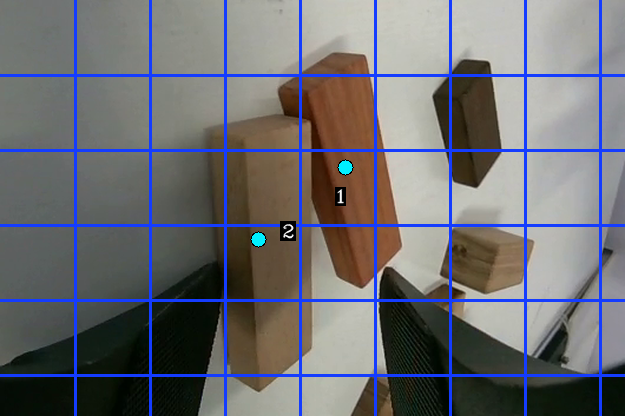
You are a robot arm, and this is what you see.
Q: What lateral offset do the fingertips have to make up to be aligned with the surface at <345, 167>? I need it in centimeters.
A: right by 1.7 cm
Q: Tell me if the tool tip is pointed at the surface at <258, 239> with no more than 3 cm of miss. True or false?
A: true
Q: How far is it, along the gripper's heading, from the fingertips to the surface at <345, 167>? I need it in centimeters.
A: 3.5 cm
